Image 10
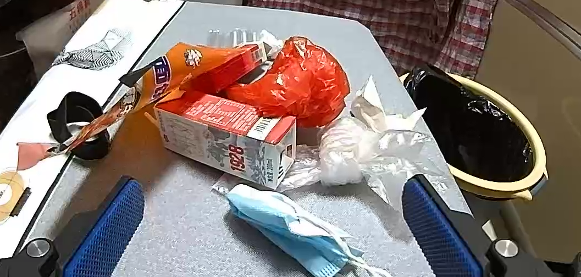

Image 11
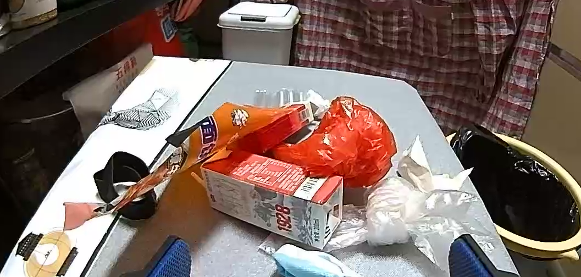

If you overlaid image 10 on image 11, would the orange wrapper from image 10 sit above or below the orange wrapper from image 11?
above
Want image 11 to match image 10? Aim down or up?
down
